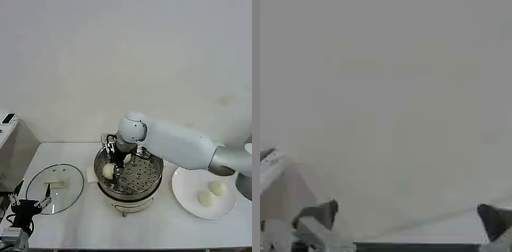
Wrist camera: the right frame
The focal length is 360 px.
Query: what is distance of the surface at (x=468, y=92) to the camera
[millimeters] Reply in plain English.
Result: From the viewpoint of this photo, the surface at (x=468, y=92) is 635 mm away.
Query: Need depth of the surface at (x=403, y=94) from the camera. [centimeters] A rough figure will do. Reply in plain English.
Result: The surface at (x=403, y=94) is at a depth of 65 cm.
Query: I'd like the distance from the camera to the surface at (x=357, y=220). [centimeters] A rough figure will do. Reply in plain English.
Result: In this image, the depth of the surface at (x=357, y=220) is roughly 73 cm.
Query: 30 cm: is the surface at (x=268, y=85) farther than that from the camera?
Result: yes
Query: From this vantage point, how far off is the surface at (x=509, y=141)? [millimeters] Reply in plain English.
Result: From where the picture was taken, the surface at (x=509, y=141) is about 649 mm away.
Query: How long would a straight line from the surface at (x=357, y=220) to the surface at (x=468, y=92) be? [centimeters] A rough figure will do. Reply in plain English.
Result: The distance separating the surface at (x=357, y=220) and the surface at (x=468, y=92) is roughly 33 cm.
